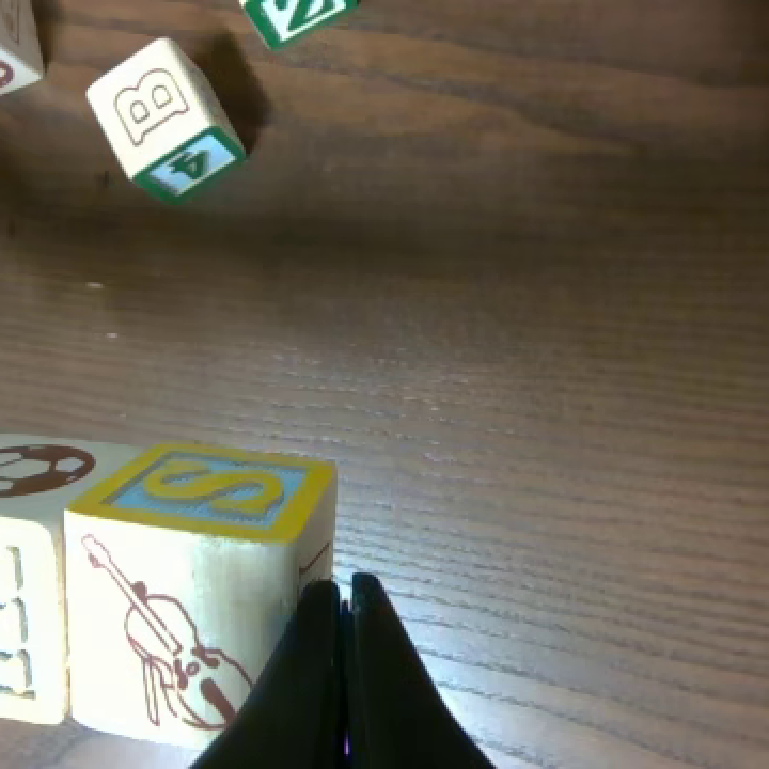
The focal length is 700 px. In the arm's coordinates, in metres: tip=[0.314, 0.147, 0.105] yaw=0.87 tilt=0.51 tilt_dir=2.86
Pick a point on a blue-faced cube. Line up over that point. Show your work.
Blue-faced cube: at (152, 99)
Spot straight below the gripper: (412, 514)
Offset right in the picture ≈ -0.066 m
Offset up in the picture ≈ 0.116 m
Picture right, in the arm's axes = (cos(yaw), sin(yaw)) = (cos(0.87), sin(0.87)) = (0.645, 0.764)
Picture up, in the arm's axes = (-sin(yaw), cos(yaw)) = (-0.764, 0.645)
Move = offset right * picture right + offset up * picture up = -0.066 * (0.645, 0.764) + 0.116 * (-0.764, 0.645) = (-0.131, 0.024) m
Target = tip + move = (0.314, 0.147) + (-0.131, 0.024) = (0.183, 0.171) m
Distance to move = sqrt((-0.131)^2 + 0.024^2) = 0.133 m
Lined up before moving (within 0.02 m)? 0.133 >= 0.02, so no
